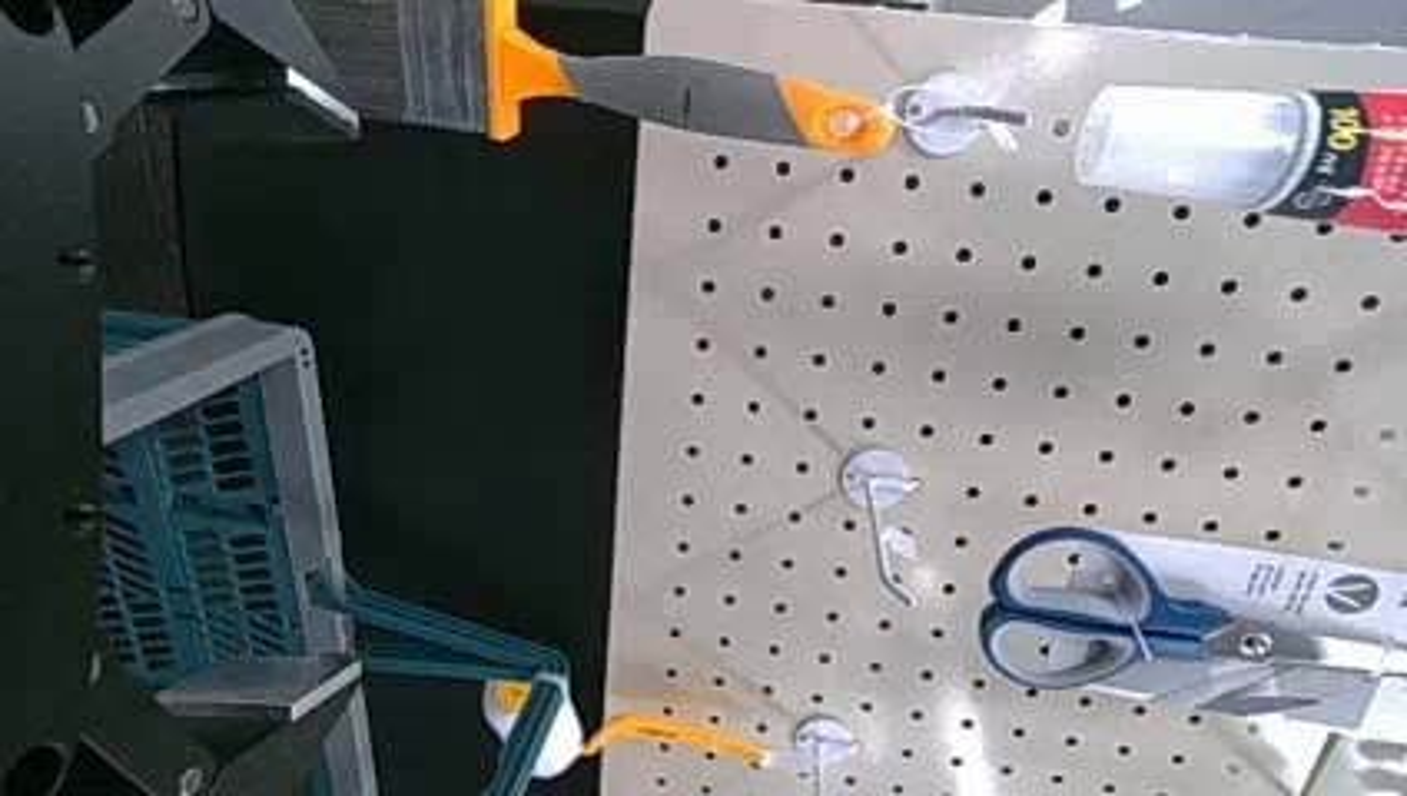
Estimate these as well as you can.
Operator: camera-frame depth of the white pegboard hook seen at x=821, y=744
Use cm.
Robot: 42.7
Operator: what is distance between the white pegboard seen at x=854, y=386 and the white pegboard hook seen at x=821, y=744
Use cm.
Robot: 22.4
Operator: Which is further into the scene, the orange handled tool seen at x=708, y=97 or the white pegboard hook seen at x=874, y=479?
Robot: white pegboard hook
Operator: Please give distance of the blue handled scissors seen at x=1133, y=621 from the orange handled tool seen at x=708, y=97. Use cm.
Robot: 25.2
